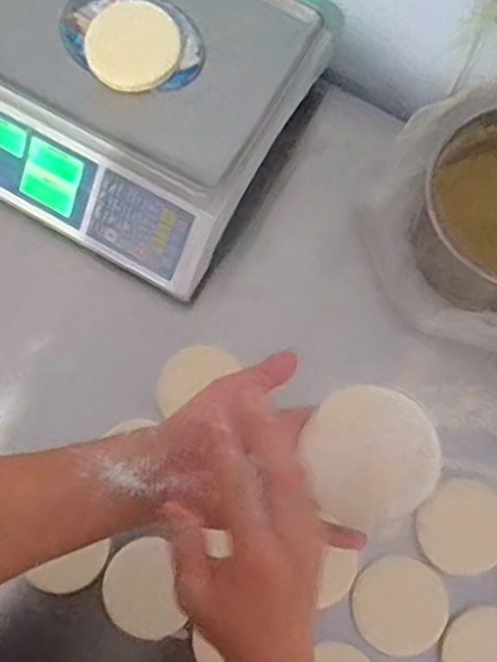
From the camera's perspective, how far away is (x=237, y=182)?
2.353 feet

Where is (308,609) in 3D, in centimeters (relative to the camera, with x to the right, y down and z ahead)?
(3.8, 17.8, 42.1)

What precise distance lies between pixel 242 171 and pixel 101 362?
262 millimetres

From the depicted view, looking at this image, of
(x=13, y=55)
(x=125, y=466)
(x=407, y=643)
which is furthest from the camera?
(x=13, y=55)

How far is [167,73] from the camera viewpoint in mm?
717

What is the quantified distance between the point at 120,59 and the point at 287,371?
41.9 cm

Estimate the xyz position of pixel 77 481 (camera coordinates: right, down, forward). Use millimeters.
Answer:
(-110, 98, 433)

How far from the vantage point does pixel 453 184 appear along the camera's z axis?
80.9cm

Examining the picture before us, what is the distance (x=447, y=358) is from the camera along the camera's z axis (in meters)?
0.728

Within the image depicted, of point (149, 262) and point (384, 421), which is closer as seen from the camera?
point (384, 421)

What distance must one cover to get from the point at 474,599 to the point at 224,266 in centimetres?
49.1

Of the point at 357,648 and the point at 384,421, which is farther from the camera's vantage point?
the point at 357,648

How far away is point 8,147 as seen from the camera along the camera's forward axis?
2.468 feet

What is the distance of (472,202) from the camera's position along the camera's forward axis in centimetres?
81.1

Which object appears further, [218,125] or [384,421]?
[218,125]

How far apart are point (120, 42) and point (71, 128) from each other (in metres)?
0.099

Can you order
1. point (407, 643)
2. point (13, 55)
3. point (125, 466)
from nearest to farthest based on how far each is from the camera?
1. point (125, 466)
2. point (407, 643)
3. point (13, 55)

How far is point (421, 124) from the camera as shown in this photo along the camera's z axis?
74.5cm

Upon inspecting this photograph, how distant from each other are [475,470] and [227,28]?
0.529m

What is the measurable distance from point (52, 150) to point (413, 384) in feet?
1.502

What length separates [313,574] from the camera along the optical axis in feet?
1.387

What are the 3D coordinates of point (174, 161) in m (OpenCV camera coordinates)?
(-0.074, -0.169, 0.702)

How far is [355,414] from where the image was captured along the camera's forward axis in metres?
0.470
